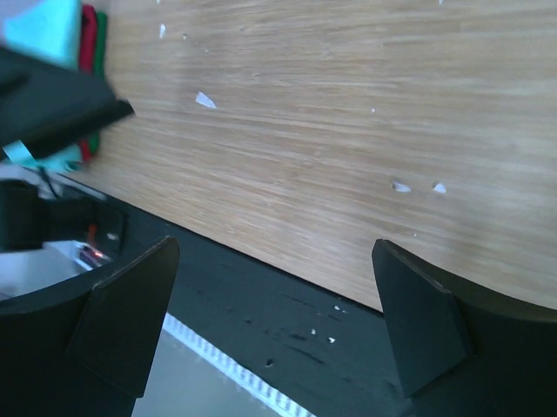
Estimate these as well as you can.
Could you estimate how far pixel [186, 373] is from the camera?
The camera is 0.381 m from pixel [186, 373].
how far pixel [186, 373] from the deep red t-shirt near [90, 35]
0.466 m or so.
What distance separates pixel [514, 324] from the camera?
It's 0.062 m away.
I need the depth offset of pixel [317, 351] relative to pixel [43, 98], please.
About 0.126 m further away.
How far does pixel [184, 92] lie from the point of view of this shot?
Its depth is about 0.385 m.
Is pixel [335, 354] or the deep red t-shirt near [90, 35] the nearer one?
Pixel [335, 354] sits closer.
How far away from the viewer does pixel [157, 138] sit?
It's about 0.416 m away.
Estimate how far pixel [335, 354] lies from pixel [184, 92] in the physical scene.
0.313 m
